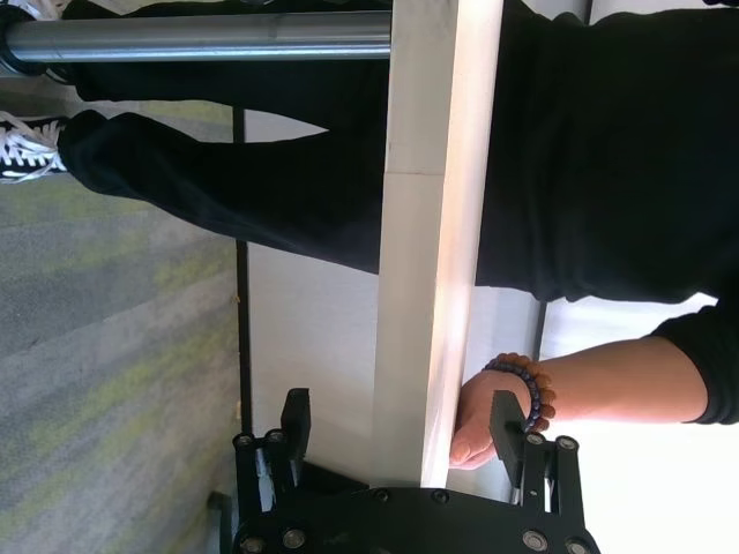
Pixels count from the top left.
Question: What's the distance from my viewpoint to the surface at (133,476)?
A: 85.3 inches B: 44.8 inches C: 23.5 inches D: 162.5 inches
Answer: B

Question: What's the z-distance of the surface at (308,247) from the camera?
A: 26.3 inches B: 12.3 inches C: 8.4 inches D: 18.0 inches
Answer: A

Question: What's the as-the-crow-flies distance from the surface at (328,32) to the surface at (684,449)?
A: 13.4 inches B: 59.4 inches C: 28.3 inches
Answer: B

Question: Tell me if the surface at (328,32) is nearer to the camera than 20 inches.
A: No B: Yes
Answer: B

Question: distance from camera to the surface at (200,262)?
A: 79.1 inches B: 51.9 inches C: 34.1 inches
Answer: B

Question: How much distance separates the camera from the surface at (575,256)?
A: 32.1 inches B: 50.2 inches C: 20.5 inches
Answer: C

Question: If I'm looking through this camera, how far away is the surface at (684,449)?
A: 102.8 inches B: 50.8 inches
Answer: B

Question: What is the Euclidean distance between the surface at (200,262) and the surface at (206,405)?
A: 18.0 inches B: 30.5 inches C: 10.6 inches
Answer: A

